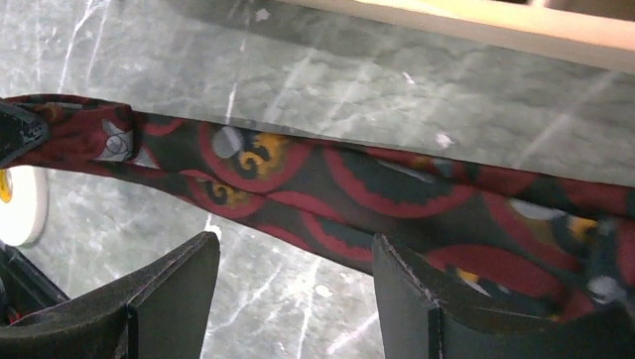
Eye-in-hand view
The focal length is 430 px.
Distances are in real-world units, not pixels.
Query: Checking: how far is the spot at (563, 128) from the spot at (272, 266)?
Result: 6.0 inches
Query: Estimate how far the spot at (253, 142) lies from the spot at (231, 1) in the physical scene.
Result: 3.1 inches
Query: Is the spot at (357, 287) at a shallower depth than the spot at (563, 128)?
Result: no
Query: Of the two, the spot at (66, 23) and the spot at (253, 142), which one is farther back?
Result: the spot at (66, 23)
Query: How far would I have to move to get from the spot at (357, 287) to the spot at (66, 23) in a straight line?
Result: 11.2 inches
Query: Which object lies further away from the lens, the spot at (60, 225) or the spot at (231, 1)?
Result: the spot at (60, 225)
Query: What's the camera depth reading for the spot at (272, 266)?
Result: 9.1 inches
